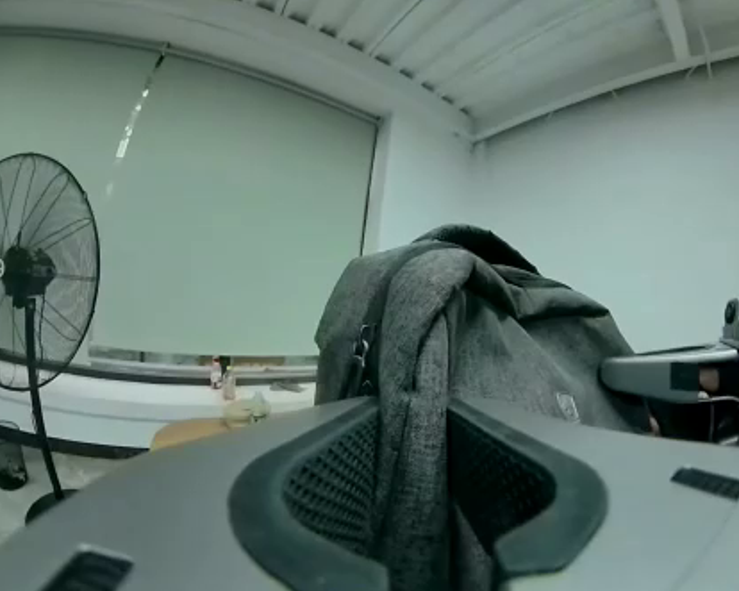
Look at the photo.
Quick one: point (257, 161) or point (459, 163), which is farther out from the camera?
point (459, 163)
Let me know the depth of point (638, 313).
1.52 m
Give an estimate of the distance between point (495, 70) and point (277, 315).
2.96 m
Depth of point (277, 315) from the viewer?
2.11 m
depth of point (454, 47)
1.71 m
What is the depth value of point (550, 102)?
1.85 m
